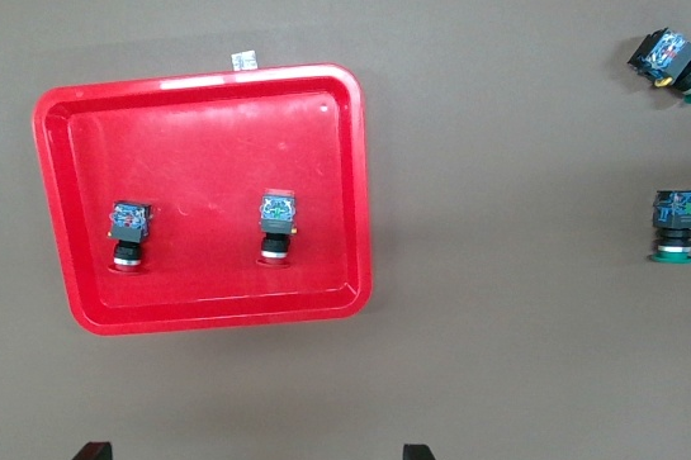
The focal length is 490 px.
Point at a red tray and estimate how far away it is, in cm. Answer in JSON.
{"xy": [194, 146], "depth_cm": 52.3}
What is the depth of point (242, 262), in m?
0.555
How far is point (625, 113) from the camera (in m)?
0.516
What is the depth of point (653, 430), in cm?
61.1
